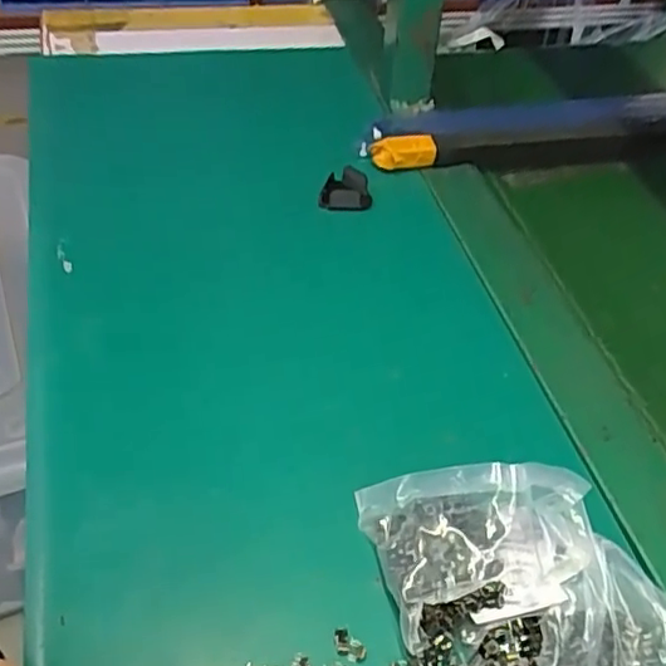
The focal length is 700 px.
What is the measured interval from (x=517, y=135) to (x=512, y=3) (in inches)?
14.74

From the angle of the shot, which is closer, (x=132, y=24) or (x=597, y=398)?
(x=597, y=398)

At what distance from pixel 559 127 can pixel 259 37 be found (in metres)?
0.326

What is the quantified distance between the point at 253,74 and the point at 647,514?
1.810 ft

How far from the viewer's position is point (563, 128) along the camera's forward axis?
61.3 cm

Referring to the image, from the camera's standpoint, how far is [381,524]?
352mm

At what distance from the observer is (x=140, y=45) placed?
70.9 centimetres

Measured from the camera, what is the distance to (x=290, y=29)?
0.755 m

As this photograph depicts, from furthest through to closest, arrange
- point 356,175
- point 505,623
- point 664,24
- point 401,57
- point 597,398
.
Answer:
1. point 664,24
2. point 401,57
3. point 356,175
4. point 597,398
5. point 505,623

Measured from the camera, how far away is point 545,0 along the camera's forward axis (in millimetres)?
901

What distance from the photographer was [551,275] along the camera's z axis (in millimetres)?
503

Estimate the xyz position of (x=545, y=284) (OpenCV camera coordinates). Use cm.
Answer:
(15.2, -3.3, 50.3)

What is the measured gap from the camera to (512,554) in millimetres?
327

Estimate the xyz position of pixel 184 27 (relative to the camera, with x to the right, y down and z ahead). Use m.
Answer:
(-0.150, -0.306, 0.741)

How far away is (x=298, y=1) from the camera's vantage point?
0.810 m

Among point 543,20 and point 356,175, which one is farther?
point 543,20

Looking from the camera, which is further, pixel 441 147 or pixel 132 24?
pixel 132 24

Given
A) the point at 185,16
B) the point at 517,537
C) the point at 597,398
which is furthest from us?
the point at 185,16

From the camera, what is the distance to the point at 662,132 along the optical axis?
24.97 inches

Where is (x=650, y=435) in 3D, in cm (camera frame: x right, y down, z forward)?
(18.8, 6.1, 41.0)

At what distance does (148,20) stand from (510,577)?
65.5 cm

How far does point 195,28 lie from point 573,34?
0.487 m

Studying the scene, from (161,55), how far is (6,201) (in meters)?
0.559
